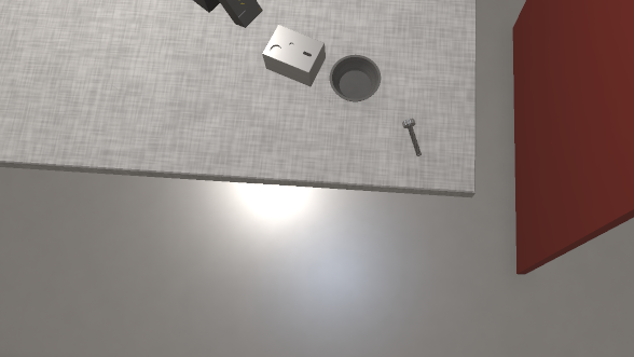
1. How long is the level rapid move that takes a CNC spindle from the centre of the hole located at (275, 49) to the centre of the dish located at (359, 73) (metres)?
0.125 meters
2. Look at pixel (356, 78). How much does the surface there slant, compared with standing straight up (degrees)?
90 degrees
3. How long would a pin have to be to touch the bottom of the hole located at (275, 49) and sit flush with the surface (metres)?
0.005 meters
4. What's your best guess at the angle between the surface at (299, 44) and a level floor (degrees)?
1 degree
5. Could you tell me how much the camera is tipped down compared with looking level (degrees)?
72 degrees
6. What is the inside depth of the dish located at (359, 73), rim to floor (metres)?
0.023 meters
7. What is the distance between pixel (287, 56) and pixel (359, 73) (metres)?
0.116 meters
